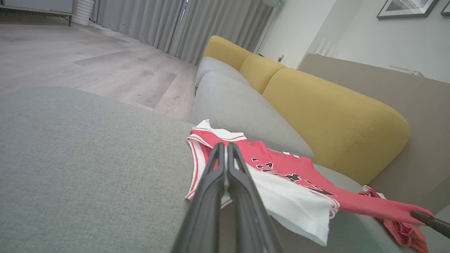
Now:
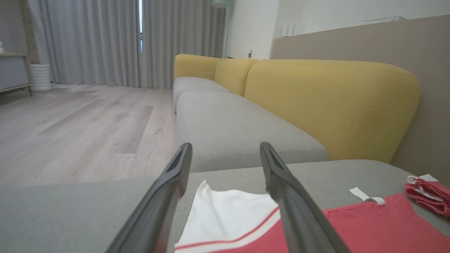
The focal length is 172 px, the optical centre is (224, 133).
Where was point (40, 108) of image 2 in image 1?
[76, 40]
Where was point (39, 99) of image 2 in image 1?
[76, 31]
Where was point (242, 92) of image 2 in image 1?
[261, 90]
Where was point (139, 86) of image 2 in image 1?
[167, 52]
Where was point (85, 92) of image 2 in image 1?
[118, 40]
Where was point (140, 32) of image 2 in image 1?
[186, 2]
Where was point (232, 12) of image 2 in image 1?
[278, 13]
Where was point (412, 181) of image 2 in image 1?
[366, 189]
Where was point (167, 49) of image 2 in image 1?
[205, 26]
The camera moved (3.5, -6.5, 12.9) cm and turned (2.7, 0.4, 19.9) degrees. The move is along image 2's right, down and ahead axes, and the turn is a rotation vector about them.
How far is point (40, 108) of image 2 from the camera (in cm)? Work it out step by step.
Match in image 1: (76, 40)
Lens distortion: too large to triangulate
Depth ≈ 164.3 cm
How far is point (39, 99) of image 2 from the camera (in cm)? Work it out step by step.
Match in image 1: (76, 31)
Lens distortion: too large to triangulate
Depth ≈ 192.6 cm
